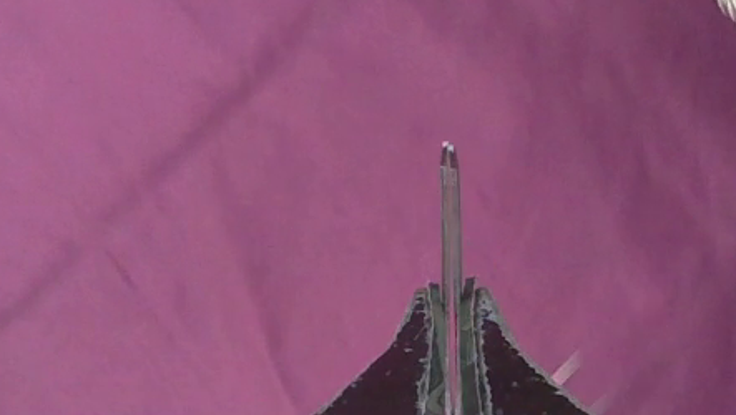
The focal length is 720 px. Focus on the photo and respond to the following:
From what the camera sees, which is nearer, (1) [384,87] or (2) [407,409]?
(2) [407,409]

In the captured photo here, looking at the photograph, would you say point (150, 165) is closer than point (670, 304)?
No

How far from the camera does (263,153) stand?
28.4 cm

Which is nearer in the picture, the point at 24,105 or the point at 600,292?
the point at 600,292

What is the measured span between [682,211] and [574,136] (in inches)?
1.80

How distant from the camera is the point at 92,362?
0.302 m

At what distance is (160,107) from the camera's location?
29.9 centimetres

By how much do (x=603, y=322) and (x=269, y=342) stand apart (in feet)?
0.410

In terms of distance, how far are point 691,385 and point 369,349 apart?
0.115m

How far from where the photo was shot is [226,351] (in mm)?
284

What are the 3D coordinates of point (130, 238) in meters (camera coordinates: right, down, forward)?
(-0.093, 0.012, 0.300)

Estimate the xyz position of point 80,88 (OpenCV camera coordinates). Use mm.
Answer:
(-116, -48, 311)

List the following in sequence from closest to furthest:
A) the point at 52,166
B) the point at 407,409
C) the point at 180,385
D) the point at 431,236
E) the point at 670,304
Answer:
1. the point at 407,409
2. the point at 670,304
3. the point at 431,236
4. the point at 180,385
5. the point at 52,166

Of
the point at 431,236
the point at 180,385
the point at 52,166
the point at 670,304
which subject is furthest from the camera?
the point at 52,166

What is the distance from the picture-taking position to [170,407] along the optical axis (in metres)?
0.290

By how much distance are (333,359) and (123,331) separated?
88 mm

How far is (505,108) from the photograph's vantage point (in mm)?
257

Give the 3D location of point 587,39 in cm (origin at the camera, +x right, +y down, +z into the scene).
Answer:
(7.8, -6.0, 24.9)

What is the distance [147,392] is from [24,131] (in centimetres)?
12.0

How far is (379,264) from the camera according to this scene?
0.268 m

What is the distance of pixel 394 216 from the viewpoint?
0.267 meters

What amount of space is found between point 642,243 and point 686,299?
0.97 inches

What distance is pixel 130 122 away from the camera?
303 millimetres
